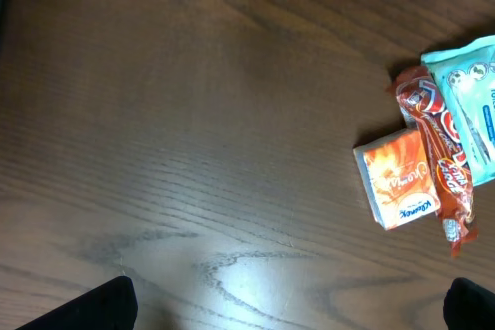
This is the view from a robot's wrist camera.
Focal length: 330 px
TCP centering move for the teal pack at pixel (479, 71): 0.148 m to the right, then 0.038 m up.
lateral correction for the orange box at pixel (392, 159): Right.
